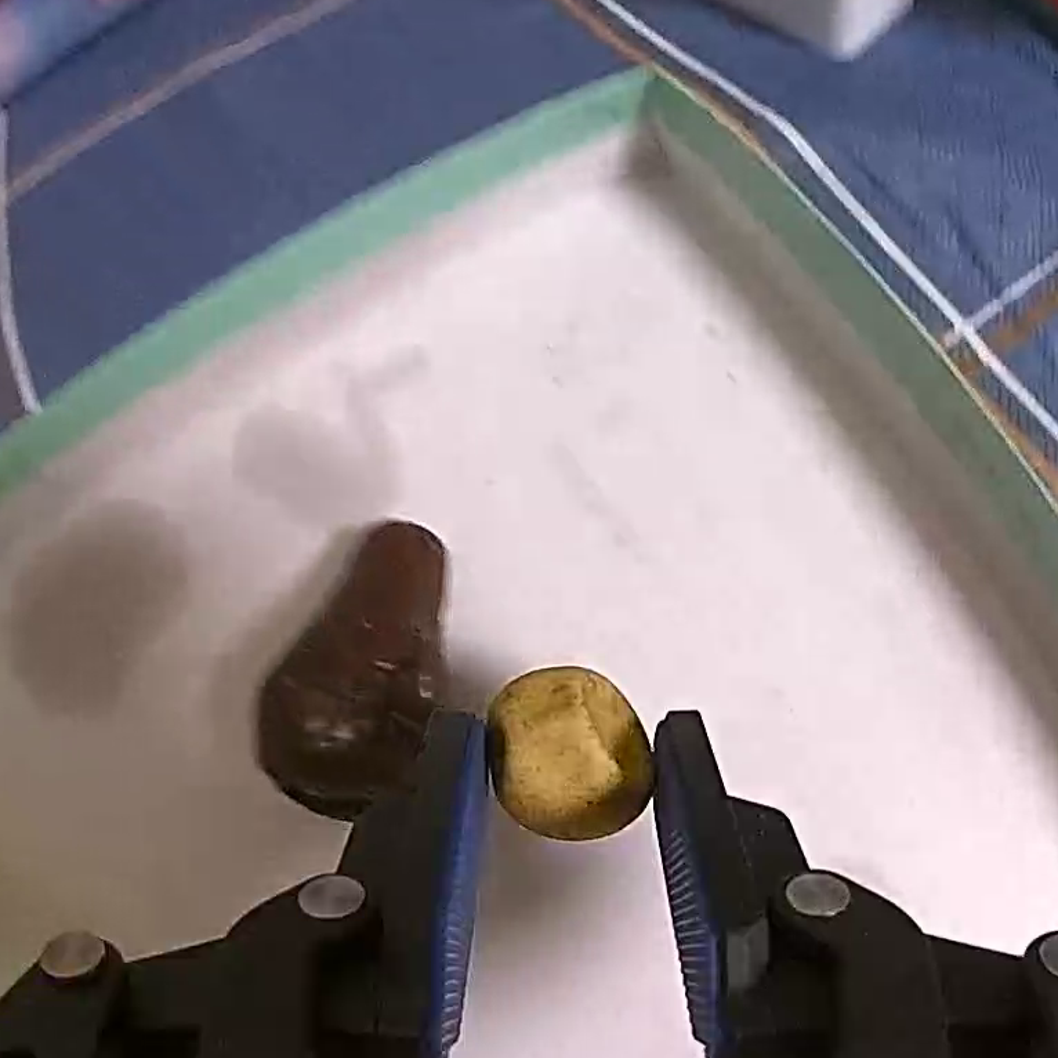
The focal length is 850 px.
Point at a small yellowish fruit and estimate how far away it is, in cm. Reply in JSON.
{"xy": [566, 770], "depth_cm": 11.0}
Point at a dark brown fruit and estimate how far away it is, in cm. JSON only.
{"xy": [357, 677], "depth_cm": 13.1}
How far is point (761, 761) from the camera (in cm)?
14.6
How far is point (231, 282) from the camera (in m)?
0.167
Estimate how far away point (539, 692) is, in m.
0.117
